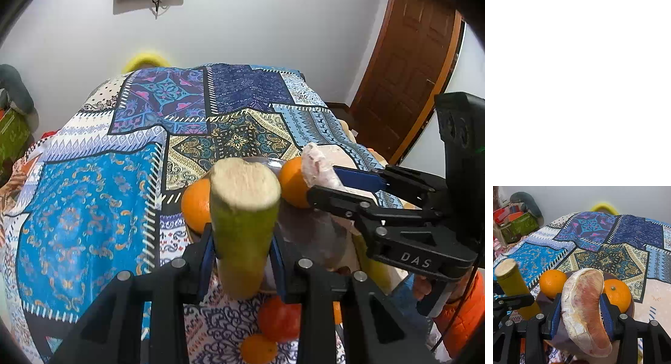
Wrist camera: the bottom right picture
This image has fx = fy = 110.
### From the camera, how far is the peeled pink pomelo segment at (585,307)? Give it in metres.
0.105

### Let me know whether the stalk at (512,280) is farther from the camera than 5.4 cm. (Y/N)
Y.

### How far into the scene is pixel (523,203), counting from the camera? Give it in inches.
40.9

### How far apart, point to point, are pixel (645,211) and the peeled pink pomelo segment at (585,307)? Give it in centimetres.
122.9

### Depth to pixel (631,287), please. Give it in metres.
0.222

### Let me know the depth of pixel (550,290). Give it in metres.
0.193

